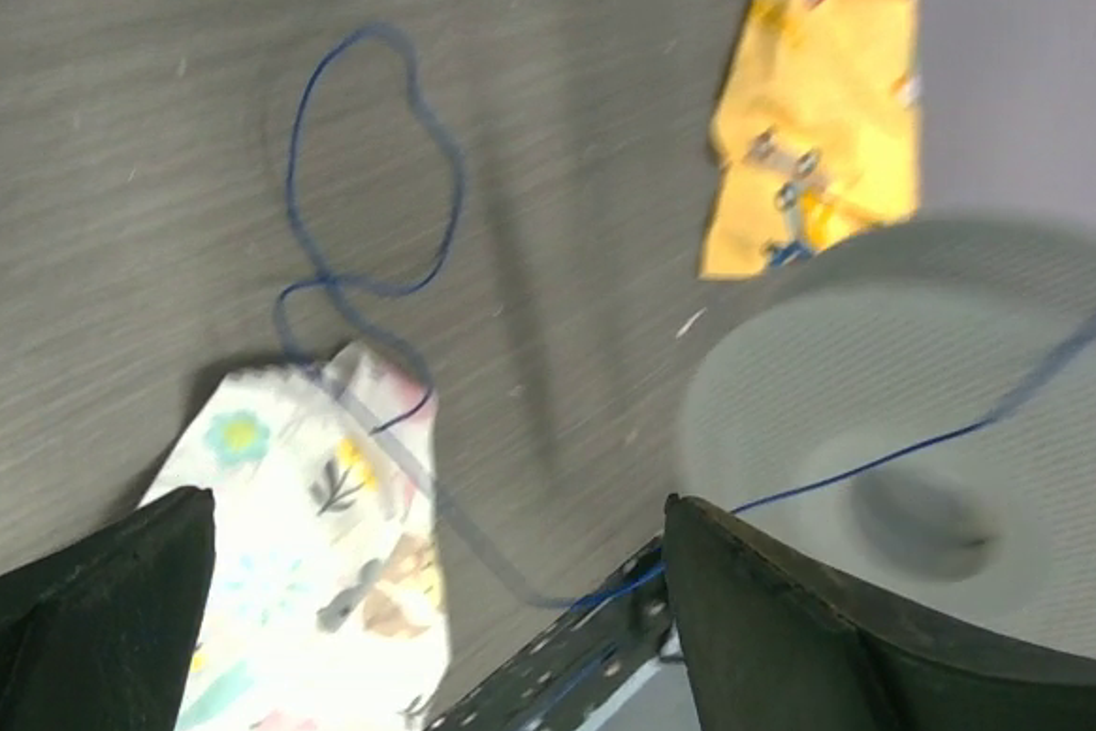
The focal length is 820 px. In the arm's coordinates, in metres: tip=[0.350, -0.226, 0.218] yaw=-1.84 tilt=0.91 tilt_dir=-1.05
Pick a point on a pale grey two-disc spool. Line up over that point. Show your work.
Pale grey two-disc spool: pixel (1057, 528)
Going straight down, the gripper lands at: (73, 344)
Offset right in the picture ≈ 0.248 m
Offset up in the picture ≈ -0.062 m
Picture right, in the arm's axes = (cos(yaw), sin(yaw)) = (cos(-1.84), sin(-1.84)) = (-0.266, -0.964)
Picture up, in the arm's axes = (-sin(yaw), cos(yaw)) = (0.964, -0.266)
Move = offset right · picture right + offset up · picture up = 0.248 · (-0.266, -0.964) + (-0.062) · (0.964, -0.266) = (-0.126, -0.223) m
Goal = tip + move = (0.350, -0.226) + (-0.126, -0.223) = (0.224, -0.449) m
Distance to move = √((-0.126)² + (-0.223)²) = 0.256 m
Already lined up (within 0.02 m)? 0.256 ≥ 0.02, so no
